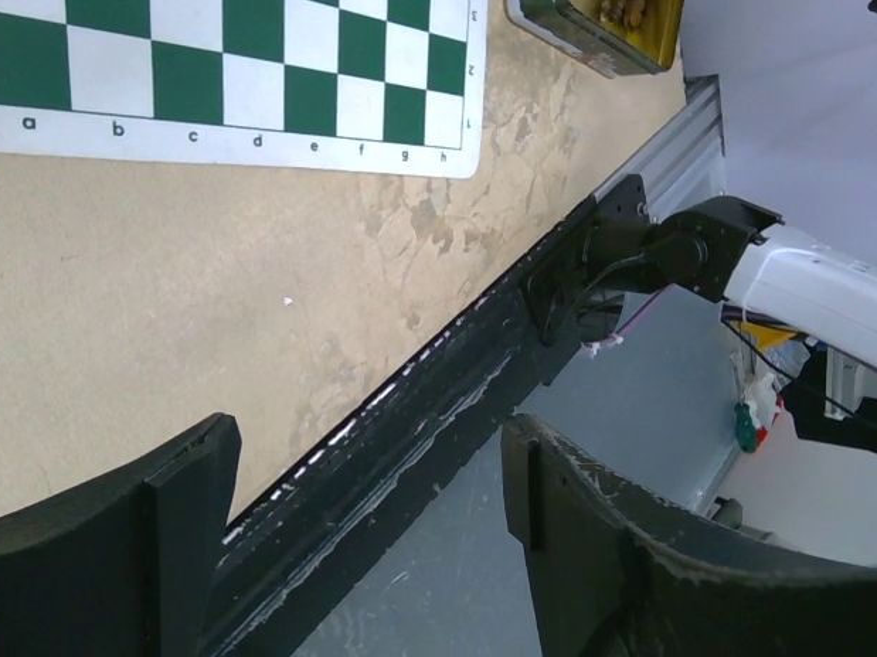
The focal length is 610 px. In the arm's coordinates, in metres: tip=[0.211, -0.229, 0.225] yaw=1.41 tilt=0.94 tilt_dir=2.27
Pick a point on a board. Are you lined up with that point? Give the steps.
Board: pixel (315, 72)
Spot straight below the gripper: (109, 317)
Error right in the image ≈ 0.121 m
Error up in the image ≈ 0.133 m
Image right, in the arm's axes = (cos(yaw), sin(yaw)) = (cos(1.41), sin(1.41)) = (0.160, 0.987)
Image up, in the arm's axes = (-sin(yaw), cos(yaw)) = (-0.987, 0.160)
Move = error right × image right + error up × image up = 0.121 × (0.160, 0.987) + 0.133 × (-0.987, 0.160) = (-0.112, 0.141) m
New position = tip + move = (0.211, -0.229) + (-0.112, 0.141) = (0.099, -0.088) m
Distance to move = √((-0.112)² + 0.141²) = 0.180 m
Lined up (within 0.02 m)? 0.180 ≥ 0.02, so no
